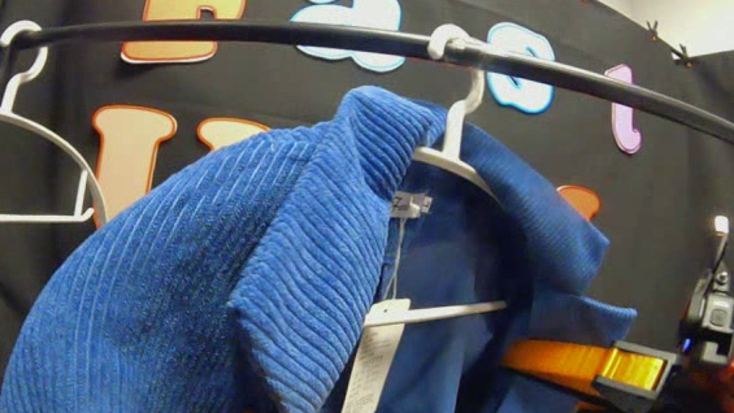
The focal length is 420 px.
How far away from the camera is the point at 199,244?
0.127m

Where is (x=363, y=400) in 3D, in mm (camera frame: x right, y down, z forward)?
(3, 130, 223)

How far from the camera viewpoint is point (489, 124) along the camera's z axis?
792 millimetres

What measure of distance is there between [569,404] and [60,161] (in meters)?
0.853

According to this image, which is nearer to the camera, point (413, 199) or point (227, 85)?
point (413, 199)

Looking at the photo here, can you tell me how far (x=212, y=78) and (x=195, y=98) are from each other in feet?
0.163

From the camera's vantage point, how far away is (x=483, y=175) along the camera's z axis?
24.9cm

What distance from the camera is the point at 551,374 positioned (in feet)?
0.751

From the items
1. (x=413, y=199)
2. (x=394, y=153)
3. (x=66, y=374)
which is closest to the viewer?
(x=66, y=374)

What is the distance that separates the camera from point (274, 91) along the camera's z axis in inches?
26.81

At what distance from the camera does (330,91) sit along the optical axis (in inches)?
27.88

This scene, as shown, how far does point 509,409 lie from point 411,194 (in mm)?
191

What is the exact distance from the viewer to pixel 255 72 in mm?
672

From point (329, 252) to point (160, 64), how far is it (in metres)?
0.677

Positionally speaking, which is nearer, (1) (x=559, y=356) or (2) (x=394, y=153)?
(2) (x=394, y=153)

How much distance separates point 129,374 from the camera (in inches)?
4.34

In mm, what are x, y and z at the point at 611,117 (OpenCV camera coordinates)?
(625, -244, 890)

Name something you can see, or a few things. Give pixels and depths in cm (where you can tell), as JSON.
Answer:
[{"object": "blue jacket", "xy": [176, 311], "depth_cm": 12.3}, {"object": "black rail", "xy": [255, 35], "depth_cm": 23.1}, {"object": "white hanger", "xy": [450, 142]}]
